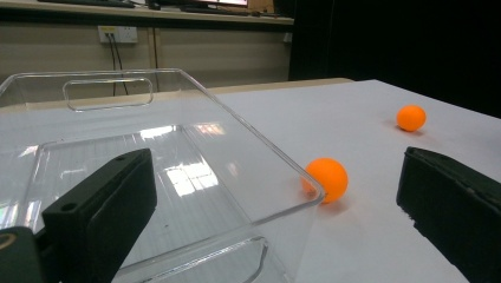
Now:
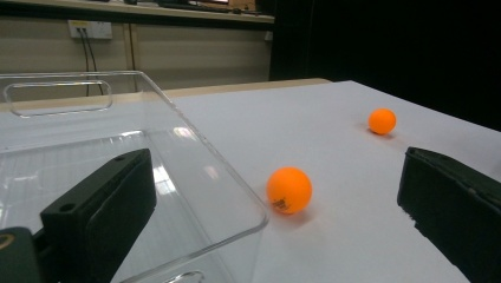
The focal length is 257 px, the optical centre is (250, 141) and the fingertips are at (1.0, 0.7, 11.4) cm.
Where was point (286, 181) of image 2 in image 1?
[322, 171]
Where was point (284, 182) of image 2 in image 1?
[321, 172]
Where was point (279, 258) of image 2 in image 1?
[319, 243]
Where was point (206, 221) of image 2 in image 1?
[248, 205]
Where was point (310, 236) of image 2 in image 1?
[346, 224]
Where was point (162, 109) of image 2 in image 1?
[200, 104]
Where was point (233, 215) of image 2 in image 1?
[281, 196]
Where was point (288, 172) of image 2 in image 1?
[325, 163]
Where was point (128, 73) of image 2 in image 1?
[167, 71]
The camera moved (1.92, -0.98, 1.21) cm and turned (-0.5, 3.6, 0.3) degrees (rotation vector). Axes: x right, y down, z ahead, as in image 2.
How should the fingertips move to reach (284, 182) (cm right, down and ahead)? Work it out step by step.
Match in image 1: (321, 172)
Lens distortion: small
Corrected for the turn = (321, 172) rotated by (0.5, -3.6, -0.3) degrees = (304, 169)
Disparity in x = 304 - 284 = 20 px
Pixels from centre = 304 - 250 = 54 px
Depth = (focal length · move right - pixels from centre · move ahead) / disparity = (257 · 1.92 - 54 · 1.21) / 20 = (493.44 - 65.34) / 20 = 428.1 / 20 = 21.4 cm
Right of the camera = (x - centre x) · depth / focal length = (284 - 250) · 21.4 / 257 = 2.8 cm
Down from the camera = (y - centre y) · depth / focal length = (182 - 141) · 21.4 / 257 = 3.4 cm
From the fingertips = (right, down, depth) - fingertips = (2.8, 3.4, 21.4) - (1.0, 0.7, 11.4) = (1.8, 2.7, 10.0) cm
Is that point where the fingertips would close? no
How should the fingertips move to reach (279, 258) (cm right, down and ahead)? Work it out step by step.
Match in image 1: (319, 243)
Lens distortion: small
Corrected for the turn = (319, 243) rotated by (0.5, -3.6, -0.3) degrees = (302, 239)
Disparity in x = 302 - 279 = 23 px
Pixels from centre = 302 - 250 = 52 px
Depth = (focal length · move right - pixels from centre · move ahead) / disparity = (257 · 1.92 - 52 · 1.21) / 23 = (493.44 - 62.92) / 23 = 430.52 / 23 = 18.7 cm
Right of the camera = (x - centre x) · depth / focal length = (279 - 250) · 18.7 / 257 = 2.1 cm
Down from the camera = (y - centre y) · depth / focal length = (258 - 141) · 18.7 / 257 = 8.5 cm
From the fingertips = (right, down, depth) - fingertips = (2.1, 8.5, 18.7) - (1.0, 0.7, 11.4) = (1.1, 7.8, 7.3) cm
Is that point where the fingertips would close? no
